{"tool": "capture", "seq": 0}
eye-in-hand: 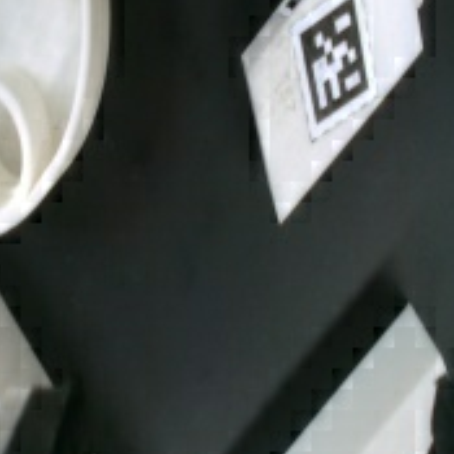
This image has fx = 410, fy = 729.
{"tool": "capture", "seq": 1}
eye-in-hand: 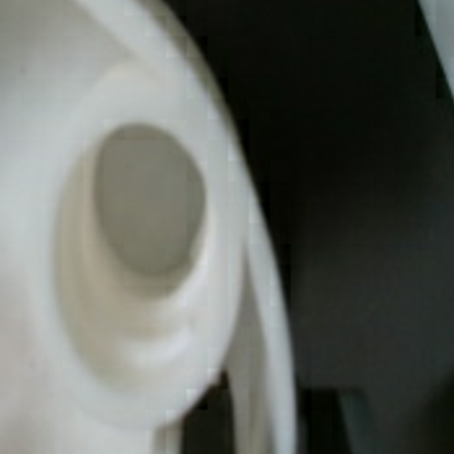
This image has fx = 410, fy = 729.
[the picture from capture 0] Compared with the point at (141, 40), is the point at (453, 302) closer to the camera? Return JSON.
{"result": false}
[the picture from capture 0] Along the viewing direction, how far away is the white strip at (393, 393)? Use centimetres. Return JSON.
{"result_cm": 18.4}
